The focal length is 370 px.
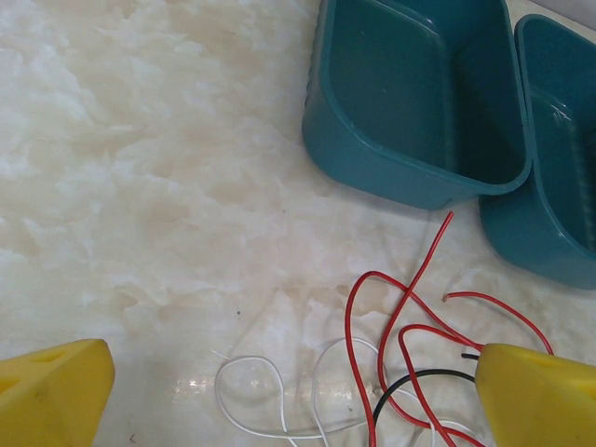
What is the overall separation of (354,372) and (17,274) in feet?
0.625

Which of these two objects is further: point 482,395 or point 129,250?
point 129,250

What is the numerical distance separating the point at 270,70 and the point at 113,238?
17.5 cm

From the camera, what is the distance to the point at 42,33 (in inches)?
9.13

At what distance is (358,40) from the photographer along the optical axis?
1.082 feet

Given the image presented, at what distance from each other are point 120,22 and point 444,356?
325mm

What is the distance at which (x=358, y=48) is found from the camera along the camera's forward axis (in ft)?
1.070

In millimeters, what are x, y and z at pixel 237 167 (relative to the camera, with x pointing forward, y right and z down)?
(247, -37, -40)

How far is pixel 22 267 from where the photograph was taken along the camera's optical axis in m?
0.185

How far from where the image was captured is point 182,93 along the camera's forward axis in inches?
9.93

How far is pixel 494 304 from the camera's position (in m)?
0.283

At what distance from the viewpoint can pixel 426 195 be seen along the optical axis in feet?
0.827

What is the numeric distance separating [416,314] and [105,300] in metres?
0.198

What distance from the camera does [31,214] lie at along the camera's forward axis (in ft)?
0.637

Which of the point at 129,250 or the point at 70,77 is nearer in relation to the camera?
the point at 129,250

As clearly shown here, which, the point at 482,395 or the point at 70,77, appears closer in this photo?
the point at 482,395

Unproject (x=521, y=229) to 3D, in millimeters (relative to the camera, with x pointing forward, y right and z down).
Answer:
(264, 167, 2)

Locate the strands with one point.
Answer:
(400,364)
